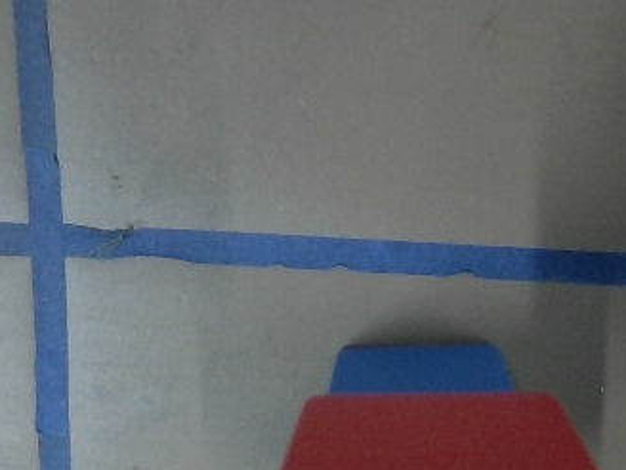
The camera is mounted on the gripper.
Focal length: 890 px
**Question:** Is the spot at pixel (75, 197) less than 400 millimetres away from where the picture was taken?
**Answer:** yes

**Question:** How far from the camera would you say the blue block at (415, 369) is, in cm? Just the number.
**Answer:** 24.2

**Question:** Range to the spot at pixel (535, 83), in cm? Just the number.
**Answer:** 24.1

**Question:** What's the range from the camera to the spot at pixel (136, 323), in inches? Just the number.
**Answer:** 10.5

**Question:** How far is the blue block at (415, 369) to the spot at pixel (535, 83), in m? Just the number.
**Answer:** 0.085

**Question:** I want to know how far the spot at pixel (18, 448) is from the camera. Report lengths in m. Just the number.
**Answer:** 0.279

